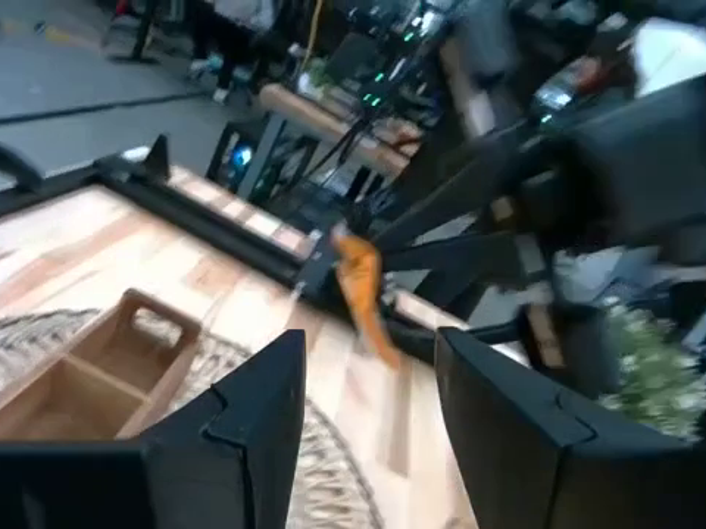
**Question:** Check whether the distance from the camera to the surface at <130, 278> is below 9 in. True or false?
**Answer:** False

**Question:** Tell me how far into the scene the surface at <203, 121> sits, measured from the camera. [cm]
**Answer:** Around 360.9 cm

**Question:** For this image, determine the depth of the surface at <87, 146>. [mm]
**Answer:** Around 2368 mm

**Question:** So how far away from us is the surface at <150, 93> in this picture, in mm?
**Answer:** Around 3537 mm

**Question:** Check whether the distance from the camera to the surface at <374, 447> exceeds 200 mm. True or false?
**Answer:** True

